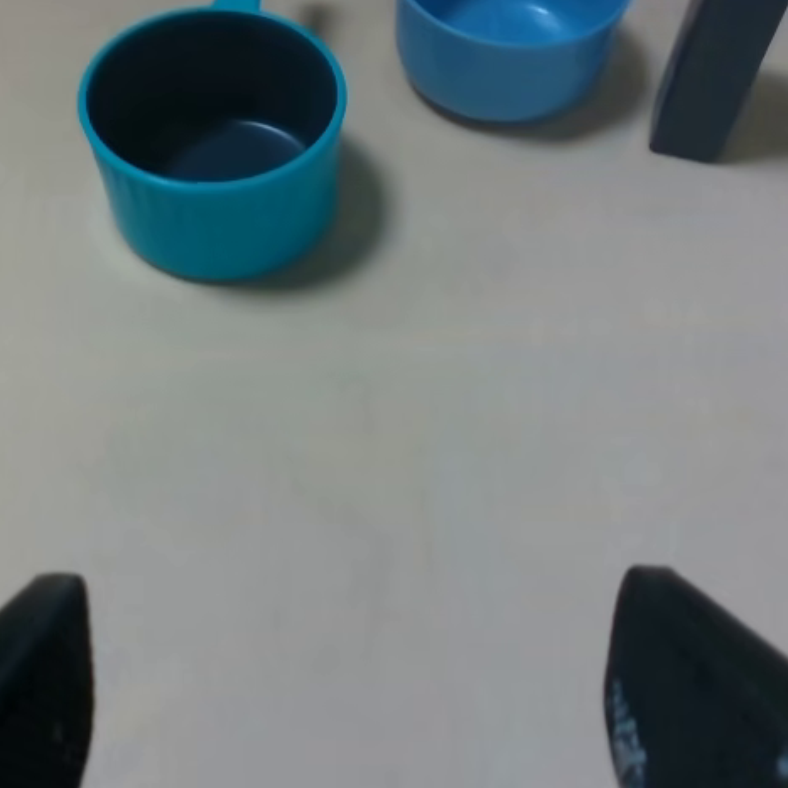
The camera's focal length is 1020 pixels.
Prompt: Which way must you shift to be aligned with the dark bottle: left or right?
Response: Right.

Prompt: What is the remaining forward travel for the fingers to reach the dark bottle?
Response: 352 mm.

Prompt: How far forward of the tool tip is the teal pot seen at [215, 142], along the tool axis?
Response: 397 mm.

Prompt: Relative to the gripper, how far over to the left or right is the teal pot?
Response: 49 mm left.

